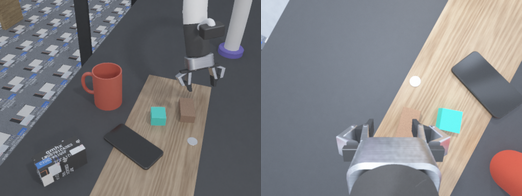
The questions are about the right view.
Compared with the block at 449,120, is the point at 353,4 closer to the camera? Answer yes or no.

No

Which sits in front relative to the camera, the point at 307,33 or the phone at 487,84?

The phone at 487,84

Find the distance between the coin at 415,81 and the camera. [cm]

Around 24.7cm

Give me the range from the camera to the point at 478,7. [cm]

Around 24.5cm

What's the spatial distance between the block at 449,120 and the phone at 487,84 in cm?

Around 11.5cm

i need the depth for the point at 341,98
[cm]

Around 27.4cm

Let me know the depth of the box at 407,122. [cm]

Around 21.8cm

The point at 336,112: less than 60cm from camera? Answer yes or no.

Yes

